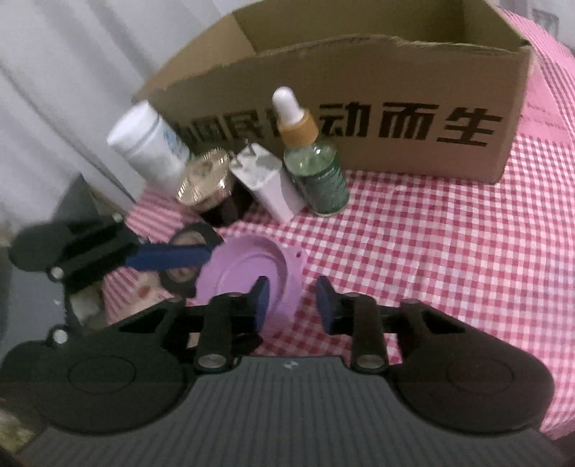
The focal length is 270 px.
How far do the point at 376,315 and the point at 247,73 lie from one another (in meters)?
0.151

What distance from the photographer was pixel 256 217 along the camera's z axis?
223mm

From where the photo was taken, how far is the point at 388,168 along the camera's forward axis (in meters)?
0.191

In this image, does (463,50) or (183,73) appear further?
(183,73)

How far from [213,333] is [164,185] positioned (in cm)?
20.3

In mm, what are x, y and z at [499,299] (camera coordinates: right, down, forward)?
(125, 47, 121)

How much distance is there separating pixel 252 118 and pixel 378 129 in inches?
3.59

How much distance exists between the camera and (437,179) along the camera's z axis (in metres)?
0.177

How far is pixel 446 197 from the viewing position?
0.167 m

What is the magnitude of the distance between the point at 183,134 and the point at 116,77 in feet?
3.368

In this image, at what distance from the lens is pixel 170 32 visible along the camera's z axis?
0.950m

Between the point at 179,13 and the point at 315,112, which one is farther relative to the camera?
the point at 179,13

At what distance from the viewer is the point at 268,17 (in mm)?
291

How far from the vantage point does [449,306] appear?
0.133m

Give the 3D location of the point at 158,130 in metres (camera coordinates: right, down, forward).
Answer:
(-0.115, -0.079, 0.201)

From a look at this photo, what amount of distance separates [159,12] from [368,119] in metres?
1.349

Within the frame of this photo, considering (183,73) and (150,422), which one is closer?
(150,422)

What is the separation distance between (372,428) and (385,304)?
122 millimetres

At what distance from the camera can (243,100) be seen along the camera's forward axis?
17.2 centimetres

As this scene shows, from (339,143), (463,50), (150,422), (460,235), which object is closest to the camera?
(150,422)

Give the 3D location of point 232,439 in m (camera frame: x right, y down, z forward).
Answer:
(-0.010, 0.037, 0.034)

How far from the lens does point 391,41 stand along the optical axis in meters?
0.099

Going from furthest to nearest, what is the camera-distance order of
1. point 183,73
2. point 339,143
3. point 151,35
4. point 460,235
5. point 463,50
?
point 151,35 > point 183,73 > point 339,143 > point 460,235 > point 463,50
